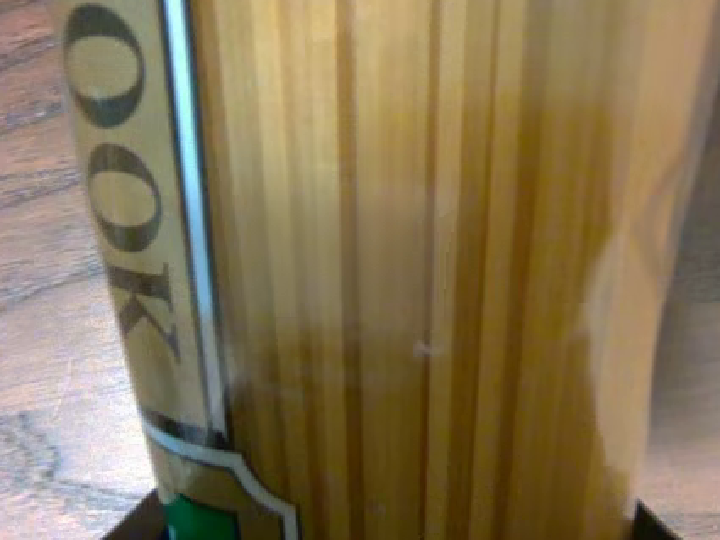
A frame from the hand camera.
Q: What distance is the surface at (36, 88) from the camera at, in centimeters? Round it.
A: It's about 8 centimeters away.
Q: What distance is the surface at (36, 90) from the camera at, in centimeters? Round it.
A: It's about 8 centimeters away.
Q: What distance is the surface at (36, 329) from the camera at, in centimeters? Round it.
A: It's about 10 centimeters away.
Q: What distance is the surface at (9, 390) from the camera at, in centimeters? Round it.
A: It's about 10 centimeters away.
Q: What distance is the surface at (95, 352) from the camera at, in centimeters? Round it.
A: It's about 10 centimeters away.
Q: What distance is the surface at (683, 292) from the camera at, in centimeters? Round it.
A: It's about 8 centimeters away.
